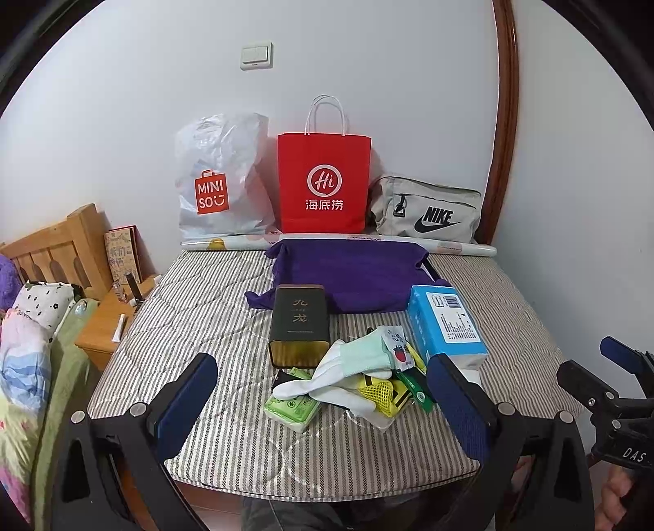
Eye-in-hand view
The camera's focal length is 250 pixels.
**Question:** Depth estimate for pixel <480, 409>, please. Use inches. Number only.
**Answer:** 2.5

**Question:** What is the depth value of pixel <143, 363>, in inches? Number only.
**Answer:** 12.4

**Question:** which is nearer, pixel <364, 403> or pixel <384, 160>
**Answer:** pixel <364, 403>

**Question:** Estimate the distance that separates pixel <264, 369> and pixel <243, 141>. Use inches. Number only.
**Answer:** 19.3

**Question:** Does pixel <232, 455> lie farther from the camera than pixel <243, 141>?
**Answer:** No.

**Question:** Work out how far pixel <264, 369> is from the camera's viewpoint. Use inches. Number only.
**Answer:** 13.3

